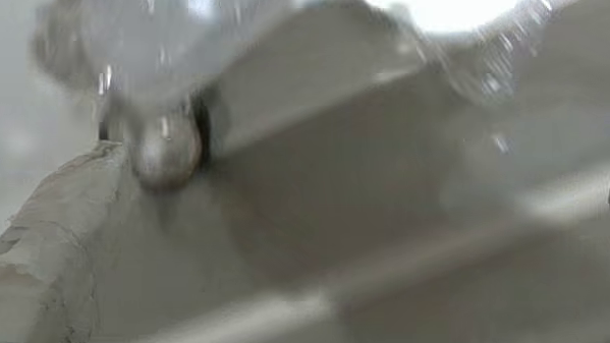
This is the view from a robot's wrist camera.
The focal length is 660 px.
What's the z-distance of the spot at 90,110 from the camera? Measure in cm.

About 37.8 centimeters from the camera.

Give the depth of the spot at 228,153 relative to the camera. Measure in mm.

Its depth is about 404 millimeters.

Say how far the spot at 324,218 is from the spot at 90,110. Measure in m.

They're about 0.158 meters apart.

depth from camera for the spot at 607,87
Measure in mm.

The depth is 296 millimeters.

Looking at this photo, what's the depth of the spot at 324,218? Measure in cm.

31.2 centimeters, roughly.

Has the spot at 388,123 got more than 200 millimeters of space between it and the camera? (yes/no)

Yes.

